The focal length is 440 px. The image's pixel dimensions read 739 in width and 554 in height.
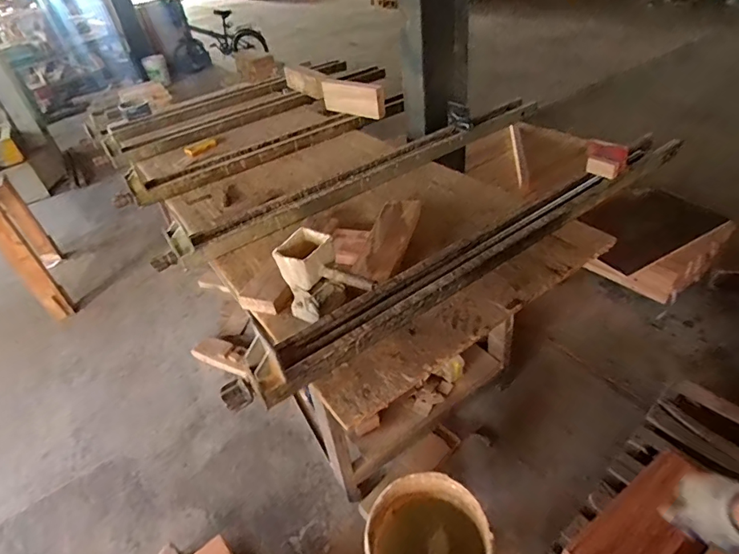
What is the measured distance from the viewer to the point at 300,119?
187.9 centimetres

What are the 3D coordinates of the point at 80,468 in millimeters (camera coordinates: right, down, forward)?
(-1078, 716, 1653)

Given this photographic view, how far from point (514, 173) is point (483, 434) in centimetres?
99.7

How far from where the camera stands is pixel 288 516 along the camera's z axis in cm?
142.9

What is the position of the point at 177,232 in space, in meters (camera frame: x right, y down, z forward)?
(-0.512, -0.119, 1.178)

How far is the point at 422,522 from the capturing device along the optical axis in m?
1.17

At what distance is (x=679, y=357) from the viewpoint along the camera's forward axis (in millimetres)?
1684

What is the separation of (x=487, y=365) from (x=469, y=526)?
54.2 cm

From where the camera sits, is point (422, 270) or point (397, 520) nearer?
point (422, 270)

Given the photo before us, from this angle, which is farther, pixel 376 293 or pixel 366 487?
pixel 366 487

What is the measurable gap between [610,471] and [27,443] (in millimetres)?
2088

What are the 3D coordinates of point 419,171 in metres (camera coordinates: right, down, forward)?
(0.169, -0.352, 1.483)

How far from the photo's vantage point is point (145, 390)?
1853 mm

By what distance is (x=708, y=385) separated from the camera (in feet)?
5.38

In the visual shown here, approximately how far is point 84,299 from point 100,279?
0.12 meters

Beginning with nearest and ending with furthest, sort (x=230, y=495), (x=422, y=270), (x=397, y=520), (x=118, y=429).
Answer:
1. (x=422, y=270)
2. (x=397, y=520)
3. (x=230, y=495)
4. (x=118, y=429)

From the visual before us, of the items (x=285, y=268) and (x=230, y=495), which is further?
(x=230, y=495)

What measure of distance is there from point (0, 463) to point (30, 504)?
9.78 inches

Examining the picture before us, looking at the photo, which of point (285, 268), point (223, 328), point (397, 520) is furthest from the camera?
point (223, 328)

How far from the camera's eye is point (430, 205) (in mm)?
1287

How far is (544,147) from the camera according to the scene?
6.974 ft

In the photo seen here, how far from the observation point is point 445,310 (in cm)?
98.0

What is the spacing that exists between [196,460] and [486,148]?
182.4cm
